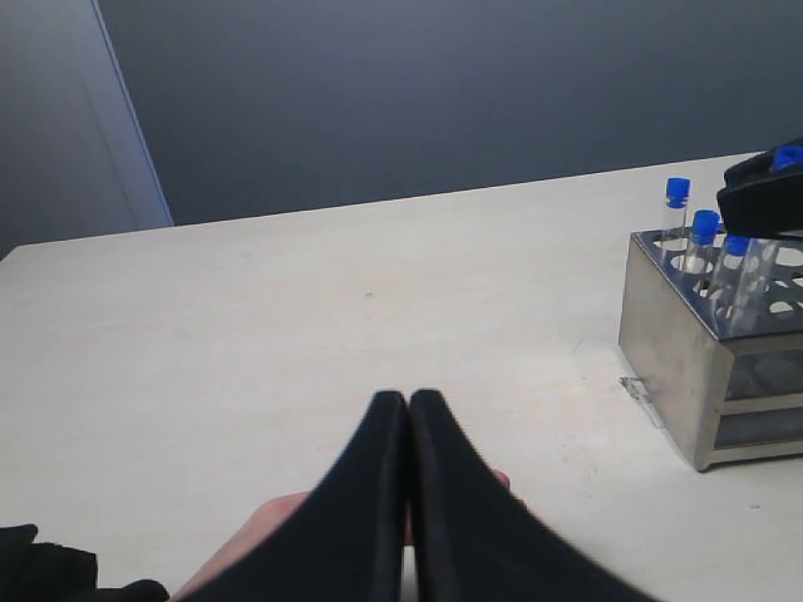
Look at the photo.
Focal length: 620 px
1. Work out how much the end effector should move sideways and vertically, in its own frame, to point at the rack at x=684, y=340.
It's 15.7 cm right and 8.4 cm down in the gripper's frame.
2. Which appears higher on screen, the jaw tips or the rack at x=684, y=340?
In the photo, the rack at x=684, y=340 appears higher than the jaw tips.
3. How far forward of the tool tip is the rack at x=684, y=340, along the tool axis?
Approximately 21.0 cm.
